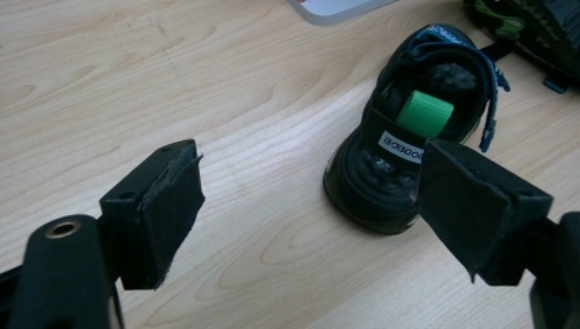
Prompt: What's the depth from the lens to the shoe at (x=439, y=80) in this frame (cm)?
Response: Somewhere near 18 cm.

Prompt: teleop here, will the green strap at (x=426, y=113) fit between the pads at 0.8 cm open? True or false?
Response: false

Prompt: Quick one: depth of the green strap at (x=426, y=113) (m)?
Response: About 0.14 m from the camera.

